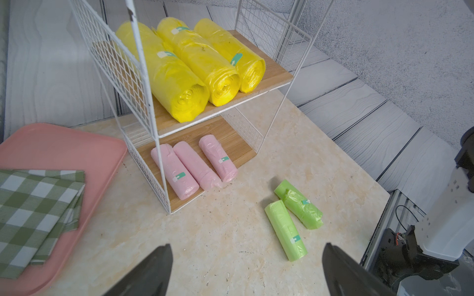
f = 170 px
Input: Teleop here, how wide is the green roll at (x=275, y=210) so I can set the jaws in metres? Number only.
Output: 0.047
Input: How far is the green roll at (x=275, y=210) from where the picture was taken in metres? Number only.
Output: 0.409
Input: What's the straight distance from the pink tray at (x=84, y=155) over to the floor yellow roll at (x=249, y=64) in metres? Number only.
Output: 0.420
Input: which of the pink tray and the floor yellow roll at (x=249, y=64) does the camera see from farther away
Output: pink tray
